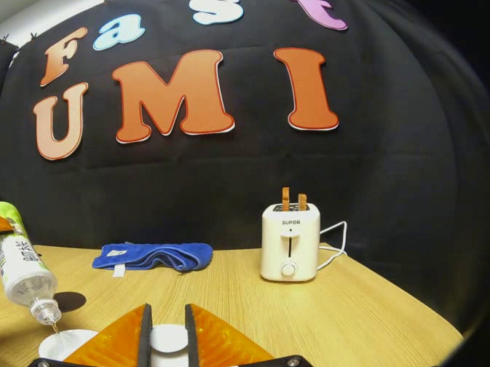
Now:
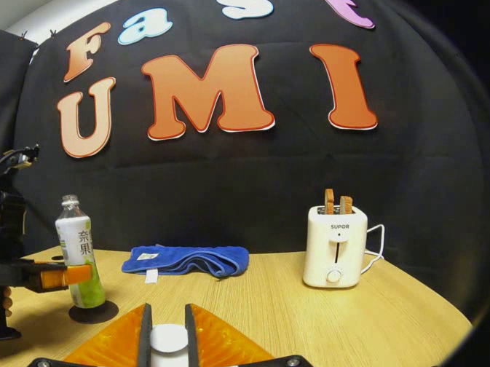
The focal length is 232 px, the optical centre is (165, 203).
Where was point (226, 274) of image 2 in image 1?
[188, 268]
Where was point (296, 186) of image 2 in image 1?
[256, 185]
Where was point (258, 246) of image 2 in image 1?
[220, 242]
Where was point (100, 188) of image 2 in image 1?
[72, 188]
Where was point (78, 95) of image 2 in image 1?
[53, 99]
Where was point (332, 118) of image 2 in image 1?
[292, 119]
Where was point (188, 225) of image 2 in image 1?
[154, 223]
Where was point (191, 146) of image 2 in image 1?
[156, 148]
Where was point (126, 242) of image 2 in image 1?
[97, 240]
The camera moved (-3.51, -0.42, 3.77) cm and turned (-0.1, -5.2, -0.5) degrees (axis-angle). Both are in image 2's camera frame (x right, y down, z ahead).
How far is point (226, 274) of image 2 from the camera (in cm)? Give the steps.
In image 1: (188, 268)
Lens distortion: too large to triangulate
Depth ≈ 47.2 cm
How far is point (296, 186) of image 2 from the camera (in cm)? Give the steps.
In image 1: (256, 185)
Lens distortion: too large to triangulate
Depth ≈ 48.9 cm
